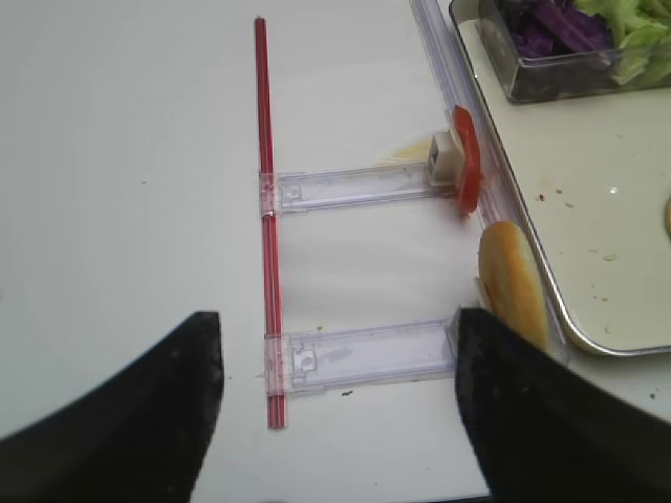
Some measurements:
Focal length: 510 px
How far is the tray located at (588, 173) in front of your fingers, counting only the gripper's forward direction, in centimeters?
28.9
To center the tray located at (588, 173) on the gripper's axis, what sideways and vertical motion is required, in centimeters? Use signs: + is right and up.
(+20.0, -3.9)
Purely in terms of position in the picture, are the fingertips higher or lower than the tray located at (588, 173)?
lower
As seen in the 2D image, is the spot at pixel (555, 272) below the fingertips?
no
